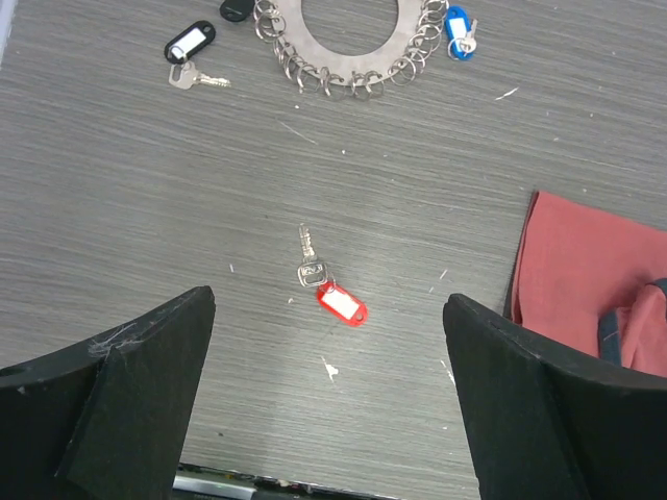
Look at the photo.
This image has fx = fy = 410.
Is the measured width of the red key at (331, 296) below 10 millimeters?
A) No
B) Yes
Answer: A
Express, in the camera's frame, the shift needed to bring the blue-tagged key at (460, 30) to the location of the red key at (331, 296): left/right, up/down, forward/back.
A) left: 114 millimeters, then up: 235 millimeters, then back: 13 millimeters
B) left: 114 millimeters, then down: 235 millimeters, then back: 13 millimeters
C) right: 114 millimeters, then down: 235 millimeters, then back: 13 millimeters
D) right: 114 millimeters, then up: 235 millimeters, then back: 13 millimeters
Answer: B
